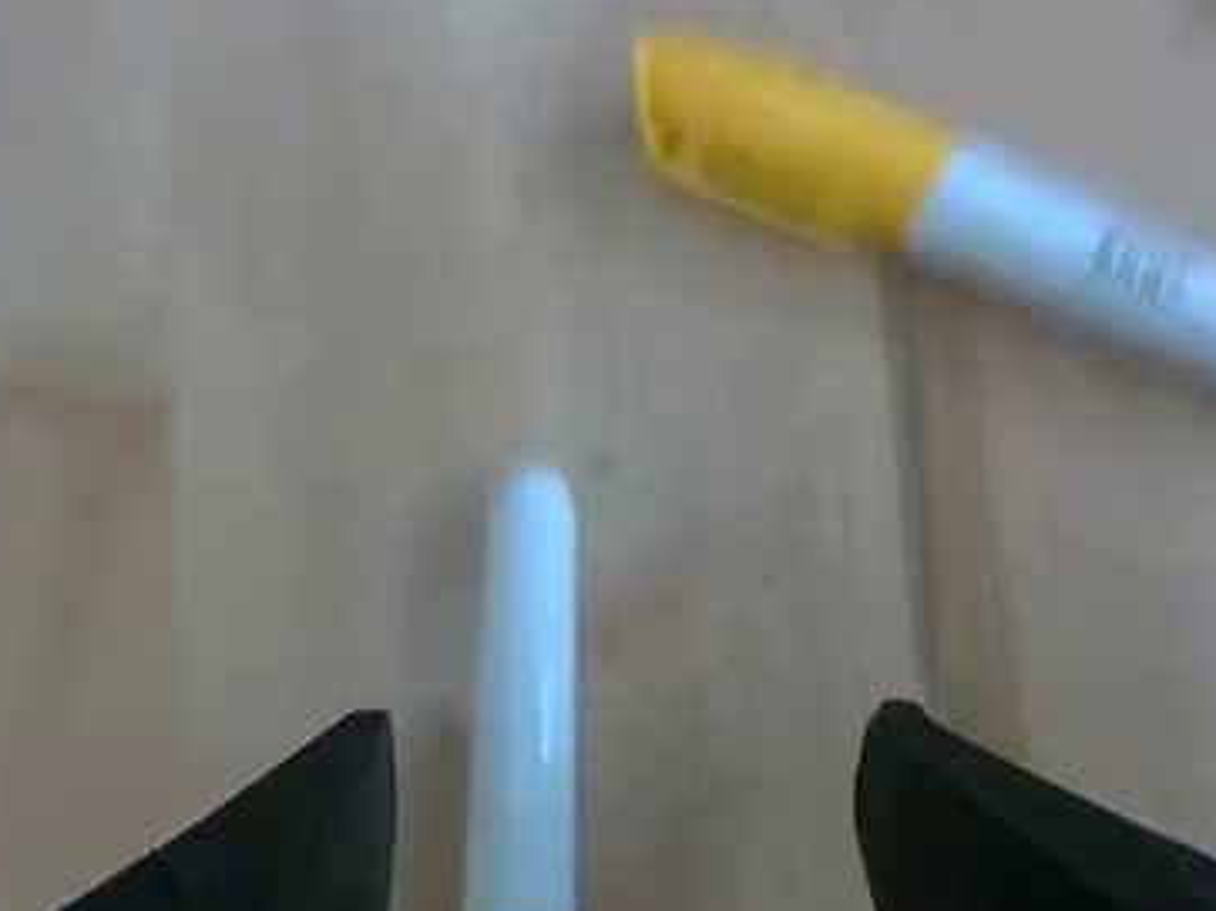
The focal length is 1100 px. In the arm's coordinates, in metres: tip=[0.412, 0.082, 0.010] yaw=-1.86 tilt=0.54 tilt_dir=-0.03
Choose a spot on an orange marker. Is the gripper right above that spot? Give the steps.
Orange marker: pixel (525, 821)
Where the gripper would land: (655, 771)
Error right in the image ≈ -0.014 m
Error up in the image ≈ -0.006 m
Image right, in the arm's axes = (cos(yaw), sin(yaw)) = (cos(-1.86), sin(-1.86)) = (-0.285, -0.958)
Image up, in the arm's axes = (-sin(yaw), cos(yaw)) = (0.958, -0.285)
Move = error right × image right + error up × image up = -0.014 × (-0.285, -0.958) + (-0.006) × (0.958, -0.285) = (-0.002, 0.015) m
Target = tip + move = (0.412, 0.082) + (-0.002, 0.015) = (0.410, 0.097) m
Distance to move = √((-0.002)² + 0.015²) = 0.015 m
Lined up (within 0.02 m)? 0.015 < 0.02, so yes
